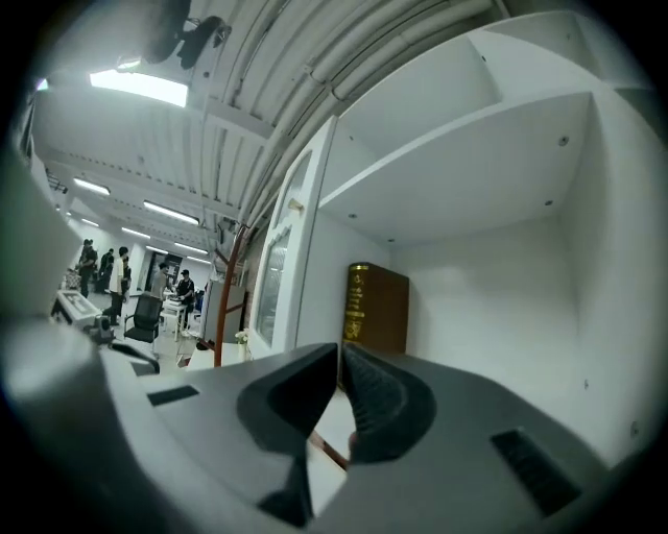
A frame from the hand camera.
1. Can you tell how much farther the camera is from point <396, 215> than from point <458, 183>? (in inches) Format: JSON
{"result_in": 3.7}
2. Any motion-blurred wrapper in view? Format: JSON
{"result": false}
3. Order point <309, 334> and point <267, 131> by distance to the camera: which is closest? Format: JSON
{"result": "point <309, 334>"}
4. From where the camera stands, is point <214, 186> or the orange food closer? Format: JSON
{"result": null}
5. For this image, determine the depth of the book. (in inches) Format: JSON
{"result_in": 10.3}
